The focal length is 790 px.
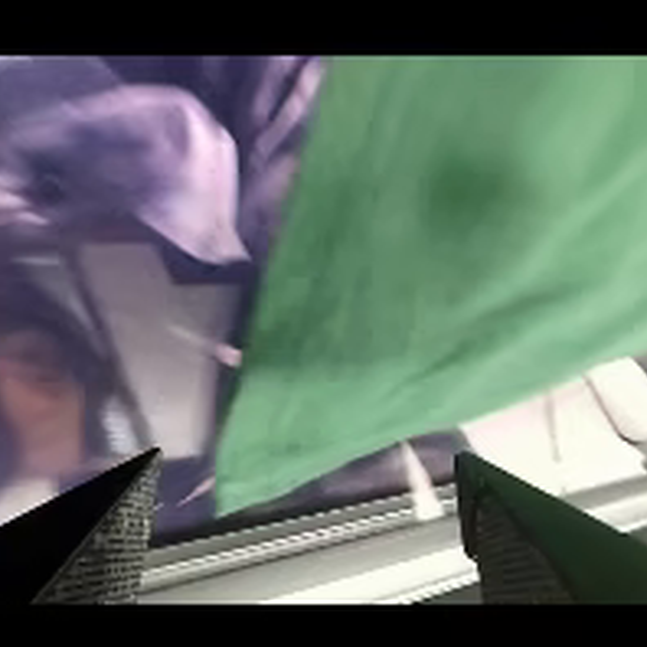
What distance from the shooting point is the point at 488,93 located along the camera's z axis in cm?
17.4

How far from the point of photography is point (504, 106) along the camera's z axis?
7.06 inches

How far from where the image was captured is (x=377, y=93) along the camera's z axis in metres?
0.159

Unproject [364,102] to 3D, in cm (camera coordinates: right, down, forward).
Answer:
(0.8, -4.4, 15.9)

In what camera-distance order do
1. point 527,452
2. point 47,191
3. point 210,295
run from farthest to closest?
point 527,452 → point 210,295 → point 47,191

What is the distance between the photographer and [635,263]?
10.06 inches

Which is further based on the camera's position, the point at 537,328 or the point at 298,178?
the point at 537,328

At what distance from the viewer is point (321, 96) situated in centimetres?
15.3

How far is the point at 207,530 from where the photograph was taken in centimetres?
24.4

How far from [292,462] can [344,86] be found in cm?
12.4

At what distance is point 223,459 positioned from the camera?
221 mm

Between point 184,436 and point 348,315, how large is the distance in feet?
0.175

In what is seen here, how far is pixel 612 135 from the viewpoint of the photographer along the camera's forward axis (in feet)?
0.672

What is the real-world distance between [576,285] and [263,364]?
0.355 feet

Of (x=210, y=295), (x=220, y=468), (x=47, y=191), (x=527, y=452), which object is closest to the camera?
(x=47, y=191)

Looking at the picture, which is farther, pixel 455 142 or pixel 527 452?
pixel 527 452

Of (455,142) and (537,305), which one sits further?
(537,305)

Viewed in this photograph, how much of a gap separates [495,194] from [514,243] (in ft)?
0.076

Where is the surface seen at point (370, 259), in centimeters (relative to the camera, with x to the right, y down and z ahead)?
(1.2, -1.6, 19.3)

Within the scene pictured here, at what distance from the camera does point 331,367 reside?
8.48 inches

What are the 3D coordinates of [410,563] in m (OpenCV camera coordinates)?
(0.038, 0.105, 0.342)

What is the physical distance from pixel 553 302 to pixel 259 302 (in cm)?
10.8

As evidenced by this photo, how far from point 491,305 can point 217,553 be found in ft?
0.394
